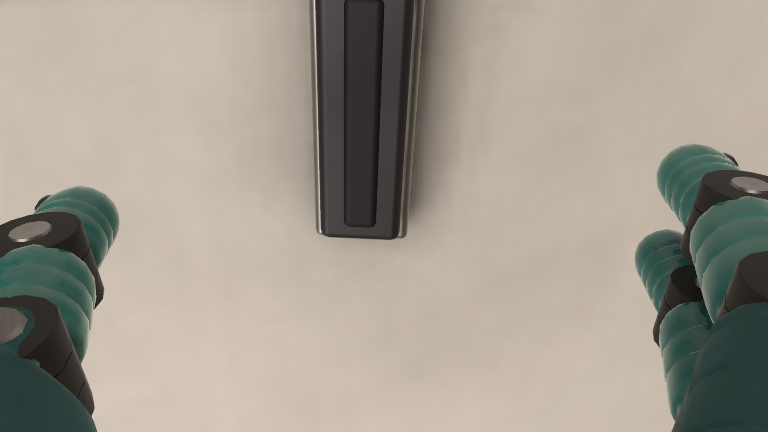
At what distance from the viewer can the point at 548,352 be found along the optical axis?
290mm

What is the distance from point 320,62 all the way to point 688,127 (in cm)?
16.2

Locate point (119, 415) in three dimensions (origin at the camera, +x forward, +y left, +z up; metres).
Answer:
(0.323, 0.166, -0.125)

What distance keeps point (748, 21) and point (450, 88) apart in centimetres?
11.9

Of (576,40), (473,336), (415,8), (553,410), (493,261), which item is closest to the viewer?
(415,8)

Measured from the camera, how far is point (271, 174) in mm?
240

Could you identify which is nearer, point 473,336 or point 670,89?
point 670,89

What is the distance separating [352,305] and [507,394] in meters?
0.112

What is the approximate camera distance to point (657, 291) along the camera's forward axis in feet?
0.384

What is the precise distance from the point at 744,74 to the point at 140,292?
30.3cm

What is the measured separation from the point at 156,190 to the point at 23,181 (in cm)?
6.3

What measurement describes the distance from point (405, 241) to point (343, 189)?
61 mm

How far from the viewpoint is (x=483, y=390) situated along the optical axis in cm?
30.6

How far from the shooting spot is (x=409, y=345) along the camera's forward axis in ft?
0.951

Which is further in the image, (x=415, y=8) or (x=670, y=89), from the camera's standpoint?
(x=670, y=89)

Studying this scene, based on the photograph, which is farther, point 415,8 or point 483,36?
point 483,36

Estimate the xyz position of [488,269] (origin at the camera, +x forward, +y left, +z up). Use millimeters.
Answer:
(263, -54, -27)

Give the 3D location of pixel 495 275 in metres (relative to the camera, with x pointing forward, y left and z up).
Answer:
(0.265, -0.057, -0.031)

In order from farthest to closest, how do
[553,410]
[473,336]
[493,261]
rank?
[553,410], [473,336], [493,261]

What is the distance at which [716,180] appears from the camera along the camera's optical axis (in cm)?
9.9

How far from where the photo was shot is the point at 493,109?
22.3 cm

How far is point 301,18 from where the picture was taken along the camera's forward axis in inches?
8.11

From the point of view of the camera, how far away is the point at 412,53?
7.60 inches
